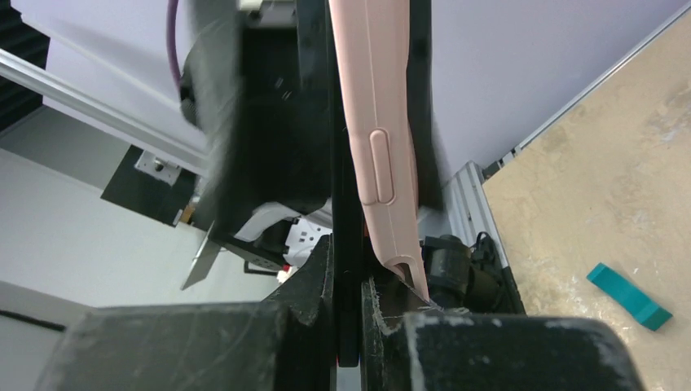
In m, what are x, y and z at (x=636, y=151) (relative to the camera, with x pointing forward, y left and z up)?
(0.450, -0.367, 0.064)

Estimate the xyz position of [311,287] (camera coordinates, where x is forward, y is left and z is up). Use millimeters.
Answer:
(90, 10, -22)

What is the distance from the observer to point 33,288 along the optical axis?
6.809 feet

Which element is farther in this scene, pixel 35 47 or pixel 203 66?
pixel 35 47

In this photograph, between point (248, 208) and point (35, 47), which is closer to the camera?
point (248, 208)

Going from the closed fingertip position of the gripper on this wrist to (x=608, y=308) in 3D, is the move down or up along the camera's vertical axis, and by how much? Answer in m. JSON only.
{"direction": "down", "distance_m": 0.097}

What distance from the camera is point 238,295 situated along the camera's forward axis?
9.120ft

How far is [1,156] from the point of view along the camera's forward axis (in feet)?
7.851

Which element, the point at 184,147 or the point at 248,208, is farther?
the point at 184,147

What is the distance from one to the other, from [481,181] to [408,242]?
65.2 centimetres

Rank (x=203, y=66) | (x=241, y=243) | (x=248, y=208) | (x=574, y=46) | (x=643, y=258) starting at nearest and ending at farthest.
(x=203, y=66), (x=248, y=208), (x=643, y=258), (x=241, y=243), (x=574, y=46)

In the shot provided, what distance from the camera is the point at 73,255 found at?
7.543ft

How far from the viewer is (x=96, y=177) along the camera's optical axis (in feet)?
8.884

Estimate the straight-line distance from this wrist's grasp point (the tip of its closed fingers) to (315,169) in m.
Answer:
0.050

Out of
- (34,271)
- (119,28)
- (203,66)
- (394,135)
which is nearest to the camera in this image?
(394,135)

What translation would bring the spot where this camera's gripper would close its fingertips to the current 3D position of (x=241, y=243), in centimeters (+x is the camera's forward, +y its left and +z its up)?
(34.5, 15.2, -3.3)

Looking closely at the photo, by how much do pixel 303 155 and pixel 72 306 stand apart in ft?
8.911

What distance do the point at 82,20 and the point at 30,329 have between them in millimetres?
2321

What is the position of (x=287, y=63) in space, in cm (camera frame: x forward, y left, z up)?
(16.7, 3.1, 6.5)

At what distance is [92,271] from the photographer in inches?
90.74

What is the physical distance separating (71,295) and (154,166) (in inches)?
67.03

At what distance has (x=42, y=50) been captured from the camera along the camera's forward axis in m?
2.338

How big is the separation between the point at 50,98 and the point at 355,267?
81.2 centimetres

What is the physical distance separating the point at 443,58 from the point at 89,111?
65.5 cm

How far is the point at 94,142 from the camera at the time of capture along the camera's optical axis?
9.333 ft

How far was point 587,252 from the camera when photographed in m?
0.447

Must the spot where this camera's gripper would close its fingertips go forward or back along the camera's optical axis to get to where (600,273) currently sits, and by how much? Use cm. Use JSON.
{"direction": "forward", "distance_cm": 25.1}
